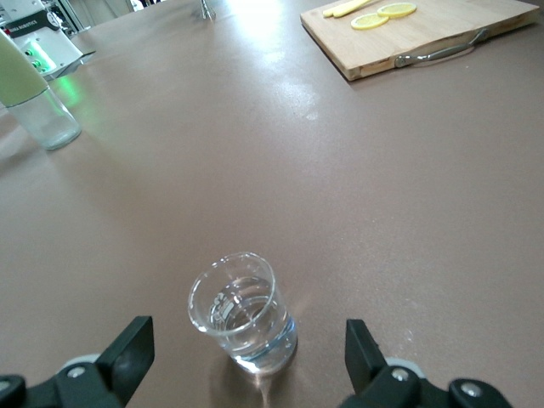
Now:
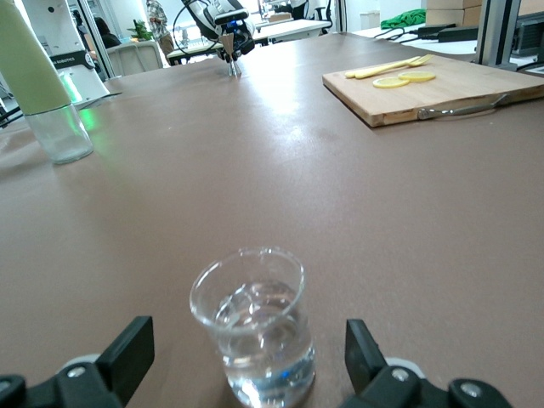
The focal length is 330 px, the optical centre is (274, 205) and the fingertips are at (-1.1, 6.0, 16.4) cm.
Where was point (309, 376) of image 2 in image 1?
[293, 341]
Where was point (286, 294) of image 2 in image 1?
[264, 287]
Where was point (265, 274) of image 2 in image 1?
[246, 272]
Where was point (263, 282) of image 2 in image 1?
[245, 279]
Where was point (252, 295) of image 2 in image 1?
[237, 292]
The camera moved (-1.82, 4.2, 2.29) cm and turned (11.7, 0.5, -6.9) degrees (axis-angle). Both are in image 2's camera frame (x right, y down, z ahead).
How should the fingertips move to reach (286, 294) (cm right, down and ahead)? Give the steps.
In image 1: (264, 287)
Lens distortion: small
Without the rotation = (264, 287) rotated by (-11.7, -0.5, 6.9) degrees = (245, 361)
Disparity in y = 361 − 294 = 67 px
Pixels from centre = 361 − 205 = 156 px
Depth = (focal length × move down − pixels from centre × move ahead) ÷ disparity = (330 × 4.2 − 156 × 2.29) ÷ 67 = (1386 − 357.24) ÷ 67 = 1028.76 ÷ 67 = 15.4 cm
Right of the camera = (x − centre x) × depth ÷ focal length = (286 − 274) × 15.4 ÷ 330 = 0.6 cm
Down from the camera = (y − centre y) × depth ÷ focal length = (294 − 205) × 15.4 ÷ 330 = 4.2 cm
Offset = (right, down, depth) − fingertips = (0.6, 4.2, 15.4) − (-1.1, 6.0, 16.4) = (1.7, -1.8, -1.0) cm
Would closing now pinch that exact spot? no
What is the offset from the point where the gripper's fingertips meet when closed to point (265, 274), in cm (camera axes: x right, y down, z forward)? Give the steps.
In image 1: (246, 272)
Lens distortion: small
Without the rotation = (246, 272) rotated by (-11.7, -0.5, 6.9) degrees = (229, 342)
Disparity in y = 342 − 274 = 68 px
Pixels from centre = 342 − 205 = 137 px
Depth = (focal length × move down − pixels from centre × move ahead) ÷ disparity = (330 × 4.2 − 137 × 2.29) ÷ 68 = (1386 − 313.73) ÷ 68 = 1072.27 ÷ 68 = 15.8 cm
Right of the camera = (x − centre x) × depth ÷ focal length = (265 − 274) × 15.8 ÷ 330 = -0.4 cm
Down from the camera = (y − centre y) × depth ÷ focal length = (274 − 205) × 15.8 ÷ 330 = 3.3 cm
Offset = (right, down, depth) − fingertips = (-0.4, 3.3, 15.8) − (-1.1, 6.0, 16.4) = (0.7, -2.7, -0.6) cm
Would closing now pinch that exact spot? no
